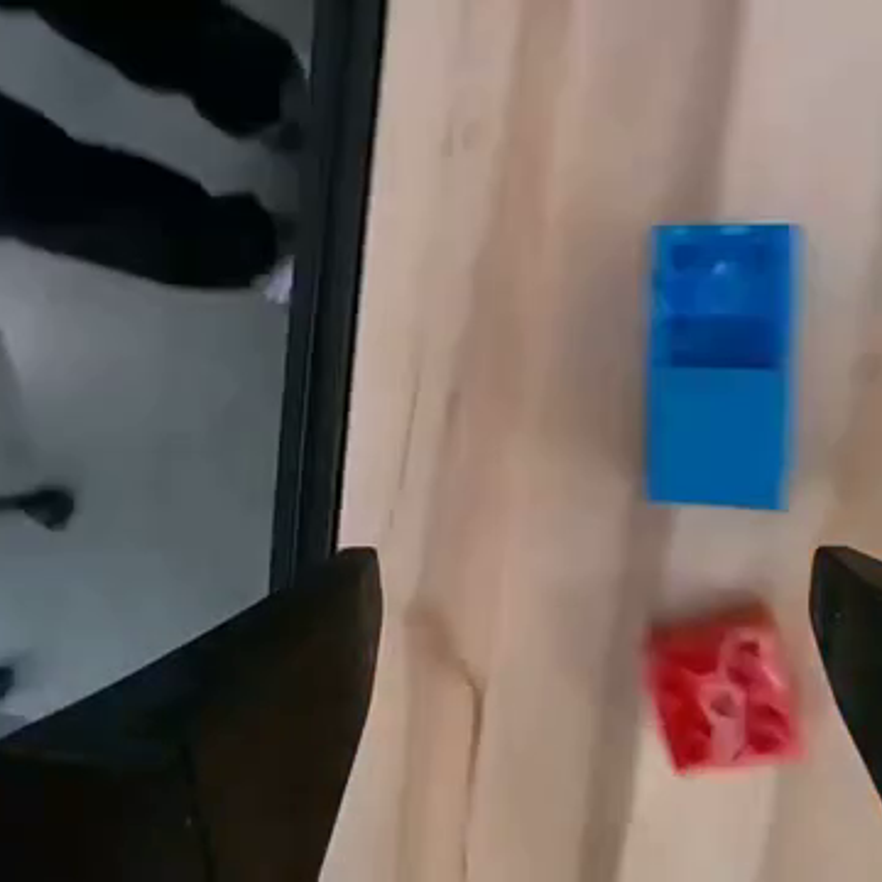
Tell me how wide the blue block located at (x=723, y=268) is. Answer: 30 mm
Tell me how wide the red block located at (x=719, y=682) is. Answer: 32 mm
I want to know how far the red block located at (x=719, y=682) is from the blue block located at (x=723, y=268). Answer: 96 mm
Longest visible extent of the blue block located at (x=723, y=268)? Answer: 62 mm
